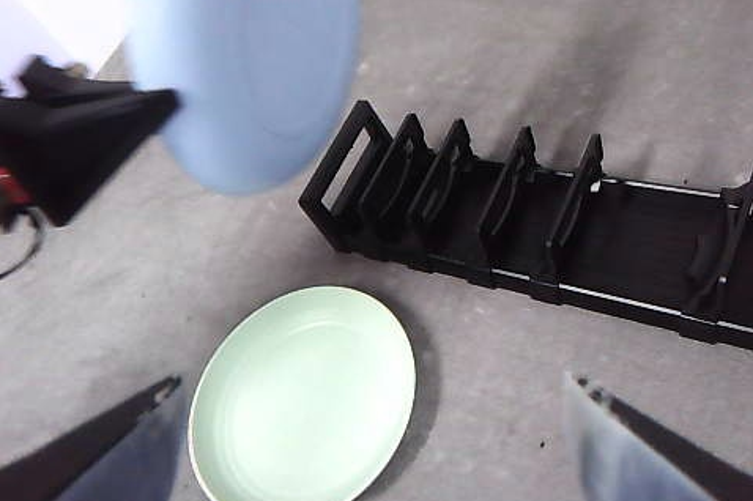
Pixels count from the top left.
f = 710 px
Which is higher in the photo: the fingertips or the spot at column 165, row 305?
the spot at column 165, row 305

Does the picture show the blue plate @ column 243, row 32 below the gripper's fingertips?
no

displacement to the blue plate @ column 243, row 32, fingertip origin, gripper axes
3.0 inches to the left, then 1.9 inches up, then 11.0 inches forward

